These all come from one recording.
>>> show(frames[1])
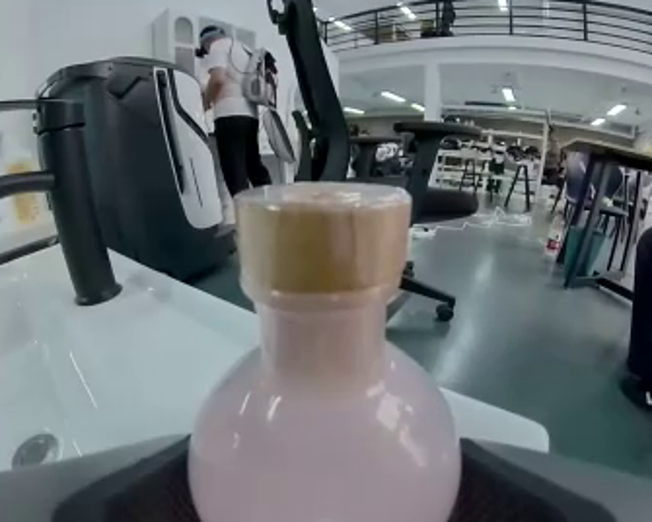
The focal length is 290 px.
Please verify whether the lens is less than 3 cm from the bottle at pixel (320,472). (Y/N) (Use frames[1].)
N
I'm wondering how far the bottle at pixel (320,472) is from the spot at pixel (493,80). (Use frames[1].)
Roughly 687 cm
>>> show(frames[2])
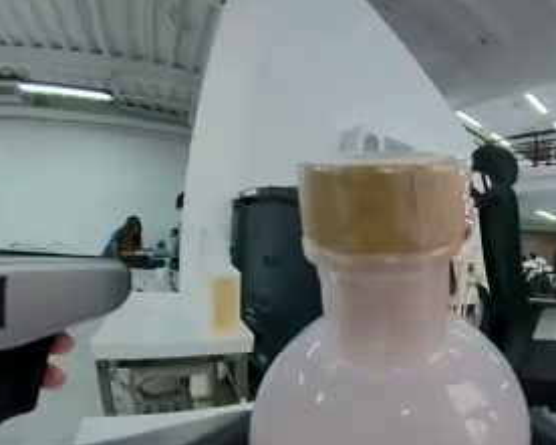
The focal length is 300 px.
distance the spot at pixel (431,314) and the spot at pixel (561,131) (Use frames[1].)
Roughly 604 cm
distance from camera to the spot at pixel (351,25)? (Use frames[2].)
Roughly 284 cm
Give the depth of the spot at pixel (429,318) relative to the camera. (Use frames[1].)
Roughly 107 cm
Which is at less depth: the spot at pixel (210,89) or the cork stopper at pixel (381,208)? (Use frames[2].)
The cork stopper at pixel (381,208)
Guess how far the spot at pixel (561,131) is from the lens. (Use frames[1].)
Roughly 459 cm
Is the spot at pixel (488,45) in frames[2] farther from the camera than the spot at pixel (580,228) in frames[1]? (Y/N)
Y
